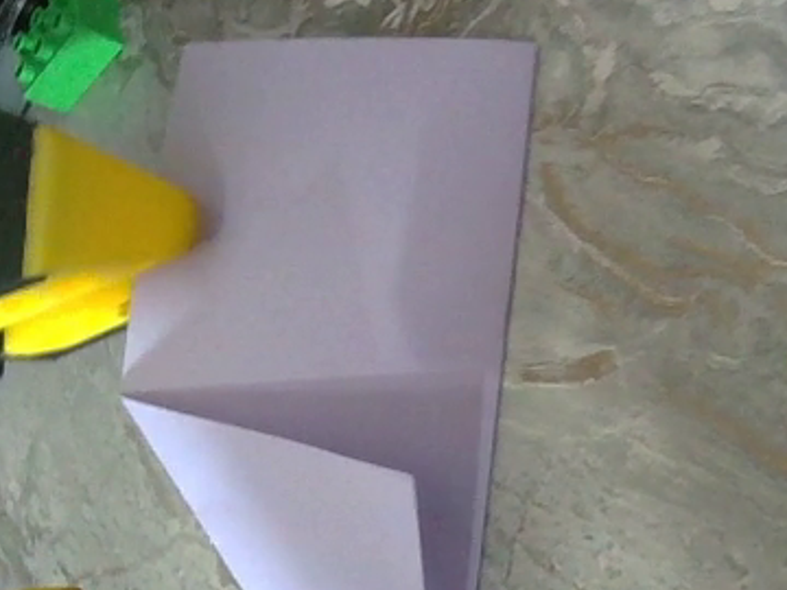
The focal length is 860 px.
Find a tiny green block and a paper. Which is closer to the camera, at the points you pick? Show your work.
Tiny green block: at (71, 42), depth ≈ 34.4 cm
Paper: at (318, 355), depth ≈ 22.4 cm
Depths: 22.4 < 34.4
Closer: paper
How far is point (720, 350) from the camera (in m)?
0.168
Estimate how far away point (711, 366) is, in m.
0.169
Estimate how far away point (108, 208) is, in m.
0.198
